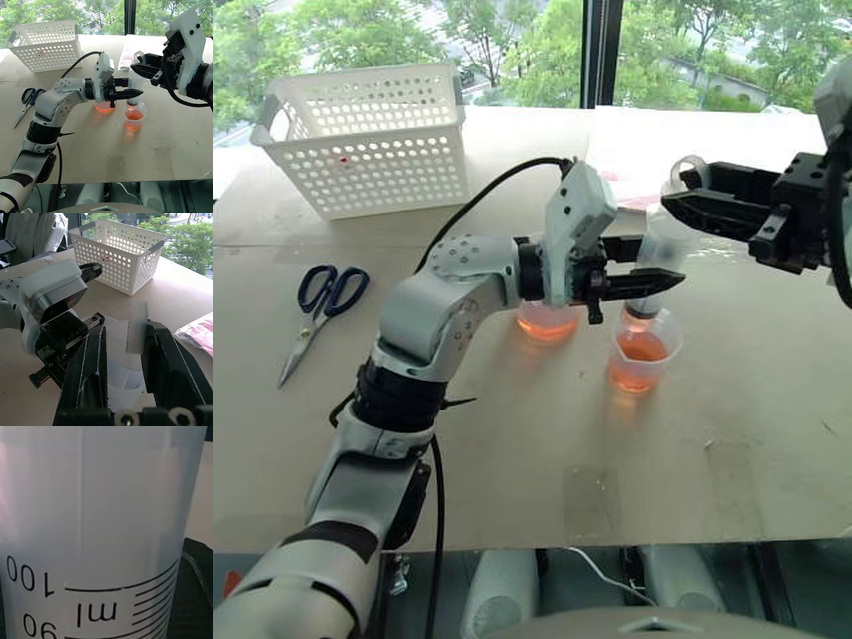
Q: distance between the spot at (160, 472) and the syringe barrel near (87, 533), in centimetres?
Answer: About 1.4 centimetres.
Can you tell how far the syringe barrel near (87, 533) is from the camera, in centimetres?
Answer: About 6.3 centimetres.
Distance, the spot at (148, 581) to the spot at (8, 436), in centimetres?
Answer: About 3.2 centimetres.
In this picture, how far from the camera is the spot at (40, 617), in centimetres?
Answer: About 7.2 centimetres.
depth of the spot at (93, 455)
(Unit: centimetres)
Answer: About 5.9 centimetres.
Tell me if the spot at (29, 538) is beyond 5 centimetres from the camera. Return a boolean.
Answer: True
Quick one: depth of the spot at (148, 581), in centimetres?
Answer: About 7.0 centimetres.
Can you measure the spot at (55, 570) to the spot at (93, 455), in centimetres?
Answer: About 1.9 centimetres.
